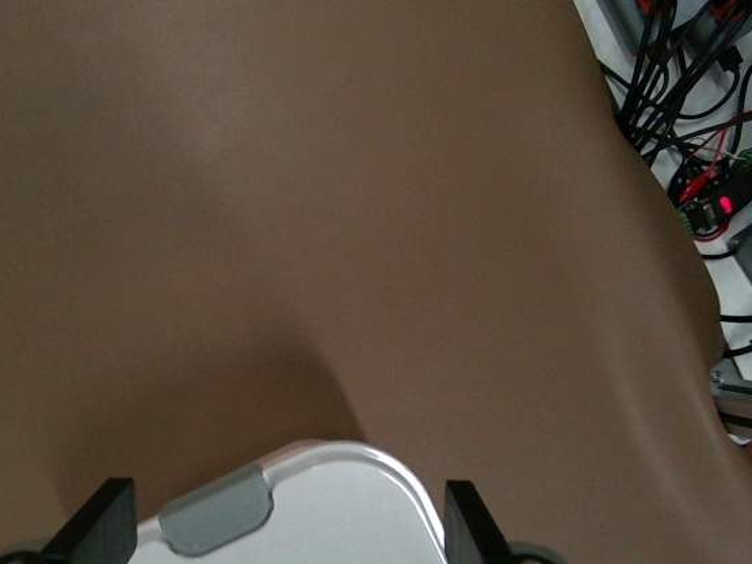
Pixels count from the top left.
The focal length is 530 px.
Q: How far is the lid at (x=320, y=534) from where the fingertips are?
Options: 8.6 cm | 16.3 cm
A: 16.3 cm
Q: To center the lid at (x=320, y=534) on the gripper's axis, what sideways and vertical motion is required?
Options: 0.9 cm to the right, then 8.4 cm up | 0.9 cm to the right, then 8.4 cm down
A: 0.9 cm to the right, then 8.4 cm down
